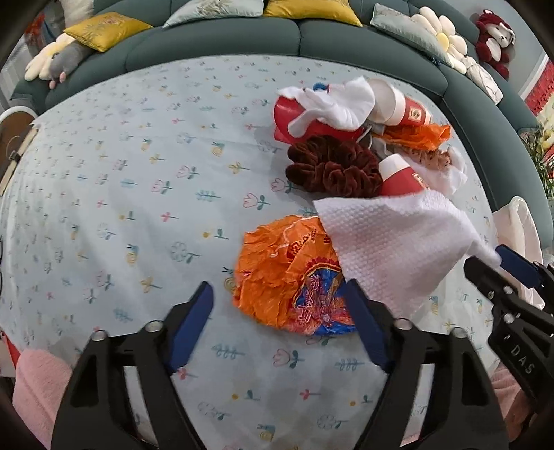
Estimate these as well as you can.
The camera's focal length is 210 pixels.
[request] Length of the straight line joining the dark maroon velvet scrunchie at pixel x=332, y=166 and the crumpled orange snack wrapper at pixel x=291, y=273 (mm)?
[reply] 97
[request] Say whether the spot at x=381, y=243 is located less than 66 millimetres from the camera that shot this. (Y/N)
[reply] N
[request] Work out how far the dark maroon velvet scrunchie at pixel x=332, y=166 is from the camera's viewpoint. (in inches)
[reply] 7
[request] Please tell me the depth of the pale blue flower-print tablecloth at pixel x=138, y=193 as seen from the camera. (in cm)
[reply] 18
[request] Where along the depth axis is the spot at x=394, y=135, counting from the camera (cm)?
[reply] 19
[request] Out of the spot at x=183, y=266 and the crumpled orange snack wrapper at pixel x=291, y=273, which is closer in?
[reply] crumpled orange snack wrapper at pixel x=291, y=273
